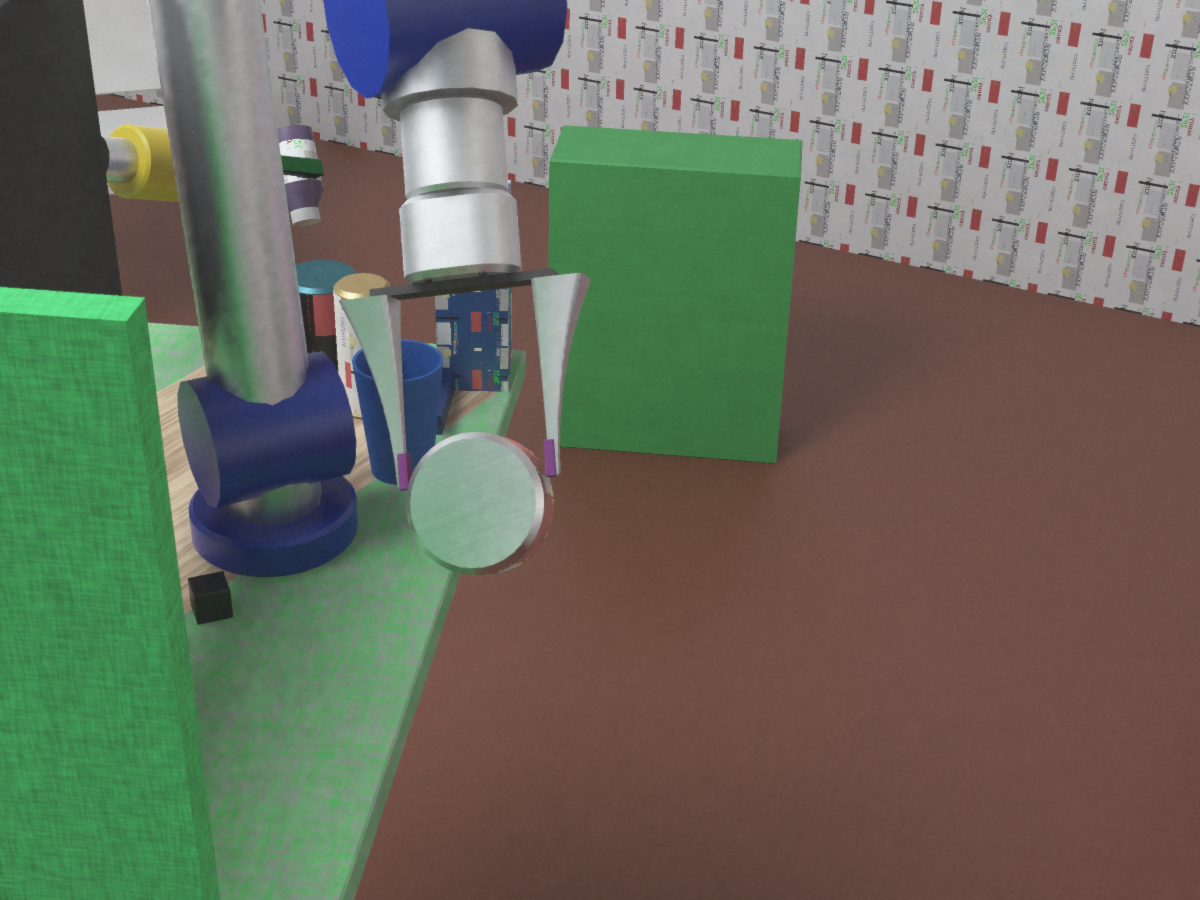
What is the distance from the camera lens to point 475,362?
66.63 inches

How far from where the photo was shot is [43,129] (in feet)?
3.980

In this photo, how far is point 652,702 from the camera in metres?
2.754

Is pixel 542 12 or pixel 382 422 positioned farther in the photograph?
pixel 382 422

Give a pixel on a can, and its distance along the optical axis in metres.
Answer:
(479, 503), 1.016 metres

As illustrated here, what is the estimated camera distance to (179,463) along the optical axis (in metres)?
1.579

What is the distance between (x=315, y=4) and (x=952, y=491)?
92.97 inches

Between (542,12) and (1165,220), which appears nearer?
(542,12)

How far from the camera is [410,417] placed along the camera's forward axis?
4.965 feet

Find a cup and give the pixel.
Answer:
(416, 407)

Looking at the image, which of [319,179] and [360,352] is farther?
[319,179]

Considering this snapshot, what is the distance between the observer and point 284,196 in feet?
4.458

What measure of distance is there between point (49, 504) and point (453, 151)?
1.358ft

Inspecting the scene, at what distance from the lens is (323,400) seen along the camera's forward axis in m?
1.401

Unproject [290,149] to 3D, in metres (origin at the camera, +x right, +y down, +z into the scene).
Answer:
(-0.327, -0.318, 1.817)

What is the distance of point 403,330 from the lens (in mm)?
3859

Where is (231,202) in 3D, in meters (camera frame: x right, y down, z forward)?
(-0.283, -0.190, 1.319)

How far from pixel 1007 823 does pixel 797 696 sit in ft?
1.318

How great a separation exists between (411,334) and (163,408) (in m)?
2.188
